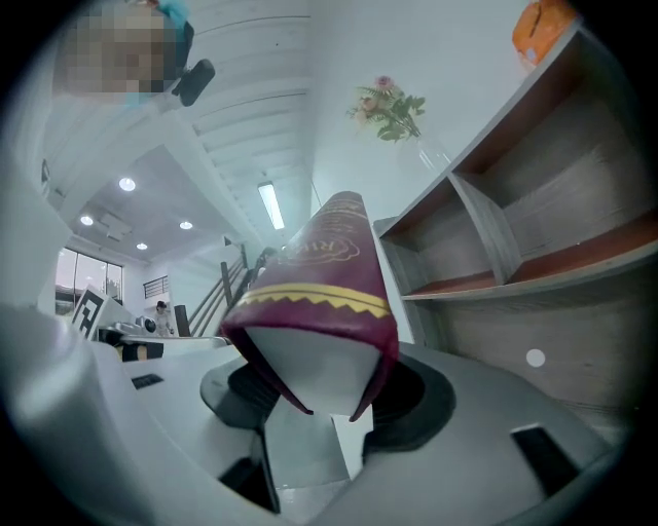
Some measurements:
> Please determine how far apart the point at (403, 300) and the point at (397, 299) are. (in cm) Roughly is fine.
~32 cm
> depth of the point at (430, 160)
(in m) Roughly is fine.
~0.28 m
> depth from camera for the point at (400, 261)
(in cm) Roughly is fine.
~50 cm
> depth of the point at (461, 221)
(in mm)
~323 mm
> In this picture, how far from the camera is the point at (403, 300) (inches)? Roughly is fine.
~19 in
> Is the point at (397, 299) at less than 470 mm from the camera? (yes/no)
no
